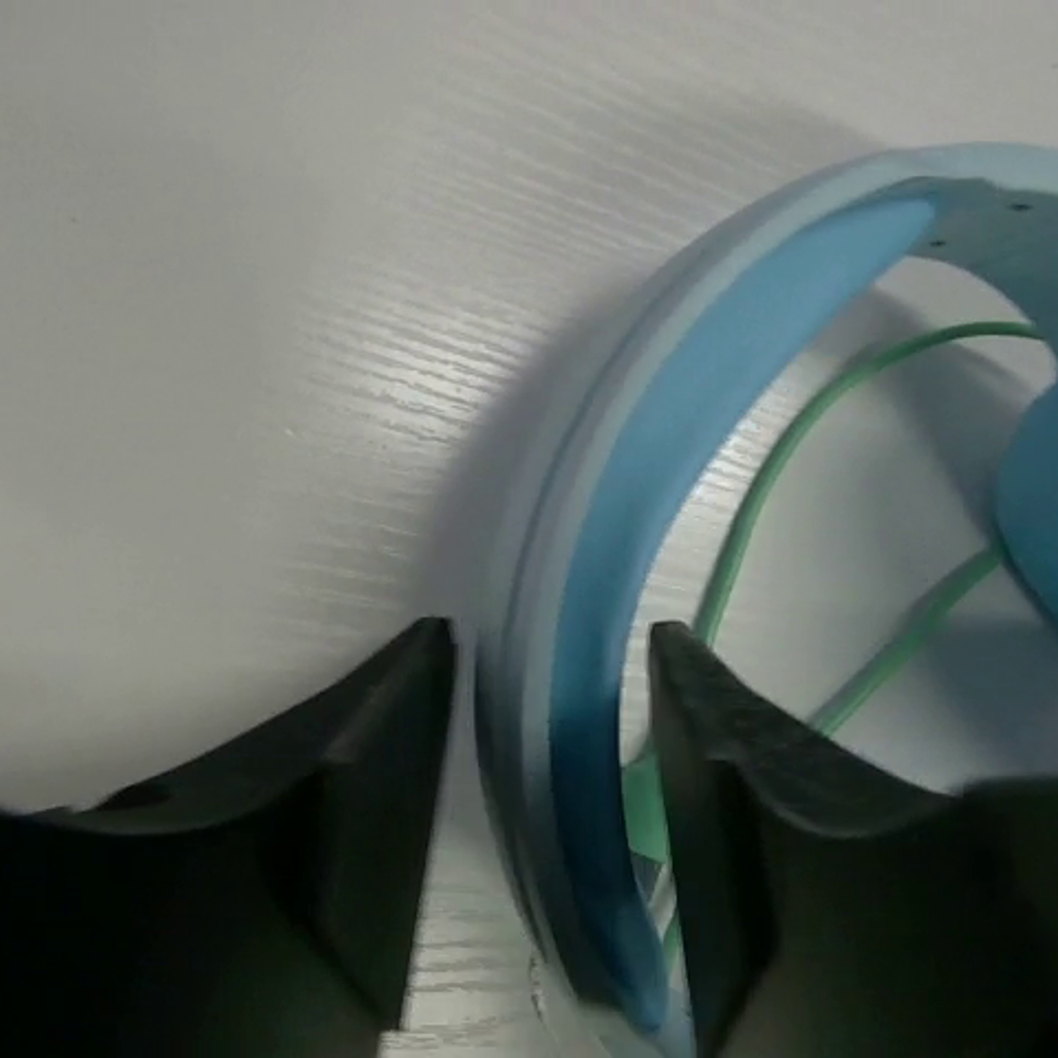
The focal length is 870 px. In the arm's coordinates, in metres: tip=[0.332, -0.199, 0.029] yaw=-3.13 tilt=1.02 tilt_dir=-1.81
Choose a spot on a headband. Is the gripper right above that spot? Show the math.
Headband: pixel (618, 662)
Going straight down, the gripper lands at: (547, 635)
Offset right in the picture ≈ 0.007 m
Offset up in the picture ≈ -0.005 m
Picture right, in the arm's axes = (cos(yaw), sin(yaw)) = (cos(-3.13), sin(-3.13)) = (-1.000, -0.012)
Picture up, in the arm's axes = (-sin(yaw), cos(yaw)) = (0.012, -1.000)
Move = offset right × picture right + offset up × picture up = 0.007 × (-1.000, -0.012) + (-0.005) × (0.012, -1.000) = (-0.007, 0.005) m
New position = tip + move = (0.332, -0.199) + (-0.007, 0.005) = (0.325, -0.194) m
Length of the move = √((-0.007)² + 0.005²) = 0.009 m
Lined up (within 0.02 m)? 0.009 < 0.02, so yes
